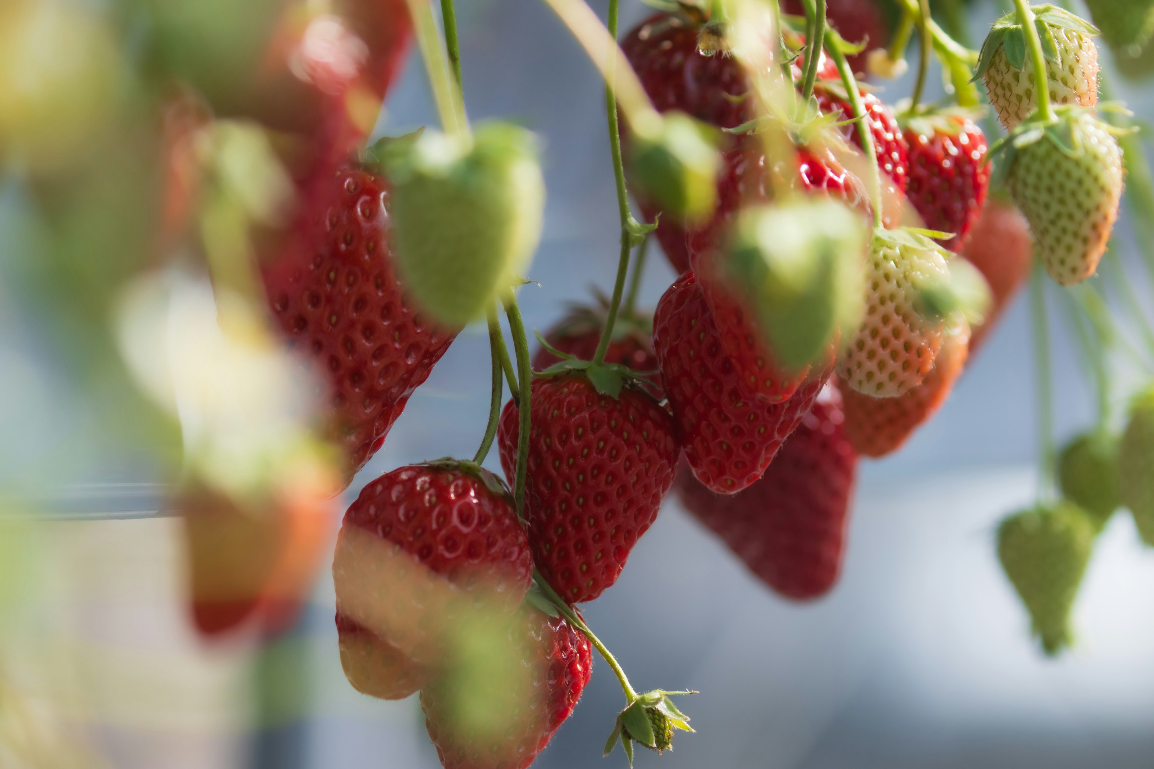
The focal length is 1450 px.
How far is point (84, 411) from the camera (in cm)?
16.4
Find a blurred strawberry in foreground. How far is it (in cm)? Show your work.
Pixel: (353, 314)
Edges: (332, 180), (376, 450)
Apparent span = √((376 - 332)² + (450 - 180)²) = 274 px
Real span ≈ 4.4 cm
Distance = focal length · real span / apparent span = 1450 · 4.4 / 274 = 23.3 cm
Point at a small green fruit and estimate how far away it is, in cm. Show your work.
Pixel: (464, 216)
Edges: (446, 324), (480, 126)
Apparent span = √((480 - 446)² + (324 - 126)²) = 201 px
Real span ≈ 2.4 cm
Distance = focal length · real span / apparent span = 1450 · 2.4 / 201 = 17.3 cm
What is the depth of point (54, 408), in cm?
16.4
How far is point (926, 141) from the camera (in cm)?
29.1
